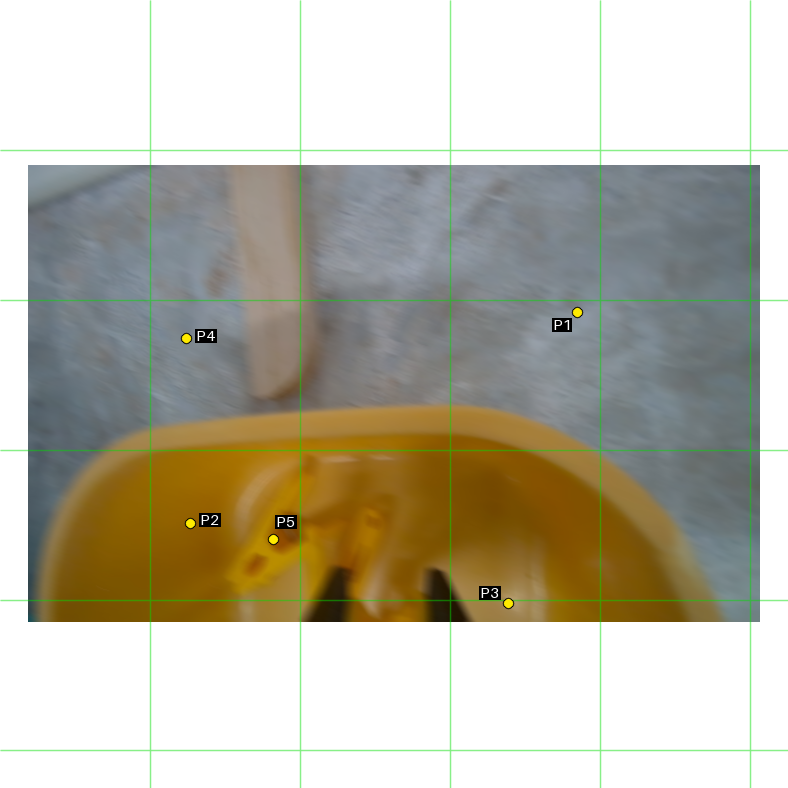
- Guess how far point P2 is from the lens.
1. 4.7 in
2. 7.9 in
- 1
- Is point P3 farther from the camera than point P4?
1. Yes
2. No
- 2
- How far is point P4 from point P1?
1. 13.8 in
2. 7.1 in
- 2
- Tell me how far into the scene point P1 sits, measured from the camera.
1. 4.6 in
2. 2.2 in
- 1
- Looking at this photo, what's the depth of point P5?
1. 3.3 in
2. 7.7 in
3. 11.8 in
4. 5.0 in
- 4
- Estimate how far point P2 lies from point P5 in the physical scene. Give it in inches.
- 1.3 in.
